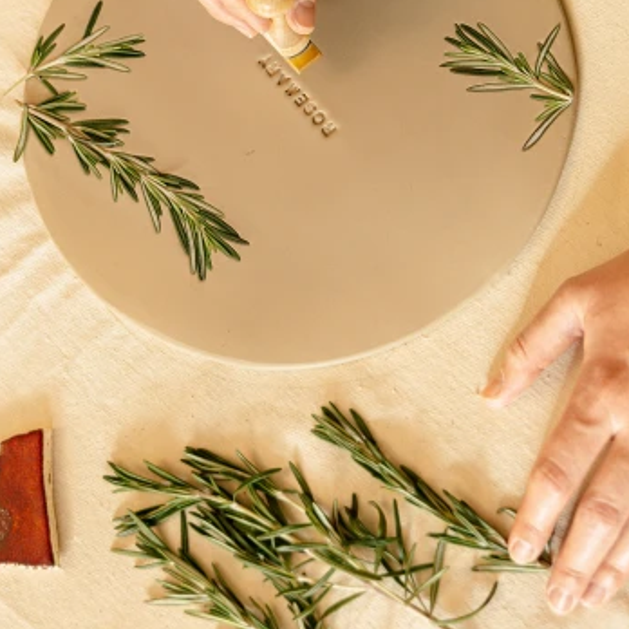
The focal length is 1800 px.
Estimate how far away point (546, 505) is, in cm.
76.8
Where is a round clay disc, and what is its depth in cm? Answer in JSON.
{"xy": [329, 143], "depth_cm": 84.9}
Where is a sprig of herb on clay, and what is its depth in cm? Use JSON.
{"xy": [109, 143], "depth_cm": 87.7}
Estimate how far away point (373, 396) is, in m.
0.819
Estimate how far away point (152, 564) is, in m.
0.806
